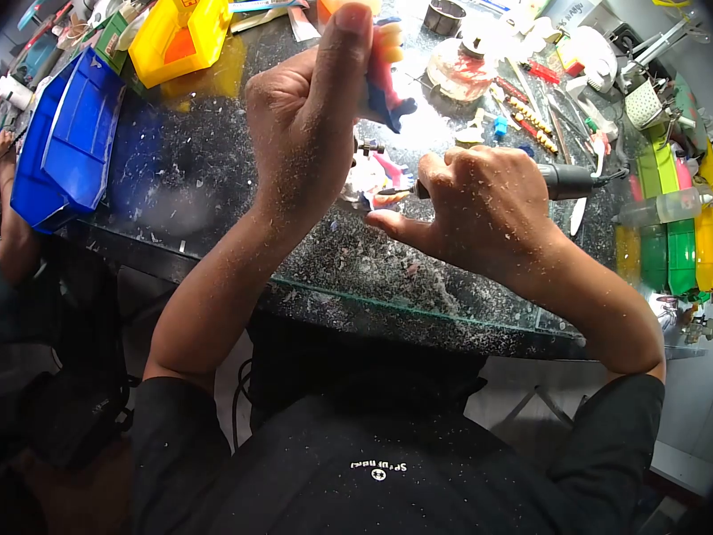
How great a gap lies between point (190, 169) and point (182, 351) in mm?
185

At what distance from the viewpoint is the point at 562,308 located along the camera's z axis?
15.2cm

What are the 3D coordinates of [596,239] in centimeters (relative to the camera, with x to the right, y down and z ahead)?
(33.3, -3.7, 27.0)

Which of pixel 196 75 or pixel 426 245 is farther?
pixel 196 75

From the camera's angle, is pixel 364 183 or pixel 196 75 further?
pixel 196 75

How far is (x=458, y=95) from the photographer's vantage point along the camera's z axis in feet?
0.808

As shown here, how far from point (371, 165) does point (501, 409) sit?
4.250 ft

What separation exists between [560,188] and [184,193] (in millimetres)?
342

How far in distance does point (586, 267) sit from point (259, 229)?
0.214 m

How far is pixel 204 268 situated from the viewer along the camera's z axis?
17.4 centimetres

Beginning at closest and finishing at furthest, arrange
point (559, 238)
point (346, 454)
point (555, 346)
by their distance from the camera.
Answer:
point (559, 238) < point (346, 454) < point (555, 346)

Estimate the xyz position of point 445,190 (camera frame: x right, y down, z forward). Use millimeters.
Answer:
(54, -47, 156)

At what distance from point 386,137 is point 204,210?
7.86 inches

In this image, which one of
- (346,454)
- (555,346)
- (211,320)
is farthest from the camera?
(555,346)

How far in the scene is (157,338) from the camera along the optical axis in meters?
0.195

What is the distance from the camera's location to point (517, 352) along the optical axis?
0.261m

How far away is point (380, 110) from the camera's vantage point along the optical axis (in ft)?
0.364

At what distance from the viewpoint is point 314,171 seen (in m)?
0.123

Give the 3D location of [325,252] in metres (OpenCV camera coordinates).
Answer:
(-0.028, -0.014, 0.249)

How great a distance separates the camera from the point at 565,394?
117.5 cm

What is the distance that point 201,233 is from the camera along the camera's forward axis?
0.242 meters

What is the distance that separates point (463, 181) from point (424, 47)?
256mm

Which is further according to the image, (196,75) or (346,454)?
(196,75)
